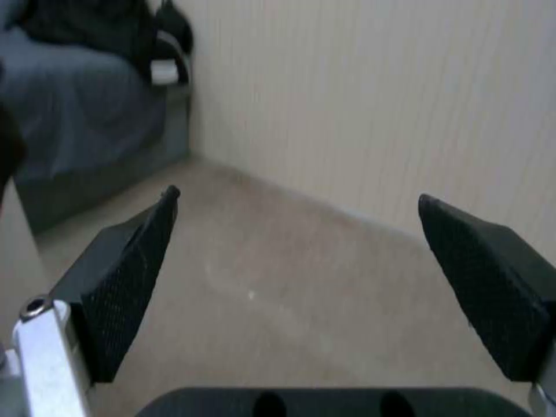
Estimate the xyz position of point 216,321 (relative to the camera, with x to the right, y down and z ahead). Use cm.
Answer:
(-11.7, 16.1, 53.4)

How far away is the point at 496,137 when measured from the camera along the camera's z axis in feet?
2.219

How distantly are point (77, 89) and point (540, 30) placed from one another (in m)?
1.018

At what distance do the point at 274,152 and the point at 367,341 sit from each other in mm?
562

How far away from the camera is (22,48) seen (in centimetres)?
68.6

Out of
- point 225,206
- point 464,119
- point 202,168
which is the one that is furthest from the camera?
point 202,168

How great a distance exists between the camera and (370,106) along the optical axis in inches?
30.75

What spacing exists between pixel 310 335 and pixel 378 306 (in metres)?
0.172

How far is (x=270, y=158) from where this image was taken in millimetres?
965

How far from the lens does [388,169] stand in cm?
80.7

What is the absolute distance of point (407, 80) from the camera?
726 mm

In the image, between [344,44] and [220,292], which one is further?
[344,44]

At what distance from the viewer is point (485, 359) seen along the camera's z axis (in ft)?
1.741

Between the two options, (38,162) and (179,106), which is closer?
(38,162)

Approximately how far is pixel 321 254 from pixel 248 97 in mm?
469

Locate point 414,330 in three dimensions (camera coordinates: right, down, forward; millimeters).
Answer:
(274, 186, 567)

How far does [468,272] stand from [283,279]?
55.8cm

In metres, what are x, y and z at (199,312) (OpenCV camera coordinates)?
(-0.154, 0.152, 0.547)

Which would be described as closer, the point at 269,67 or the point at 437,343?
the point at 437,343

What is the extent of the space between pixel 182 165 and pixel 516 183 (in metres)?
0.990

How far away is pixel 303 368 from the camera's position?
480 millimetres

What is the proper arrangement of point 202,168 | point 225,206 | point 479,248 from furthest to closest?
1. point 202,168
2. point 225,206
3. point 479,248

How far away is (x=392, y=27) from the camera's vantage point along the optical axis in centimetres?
70.7
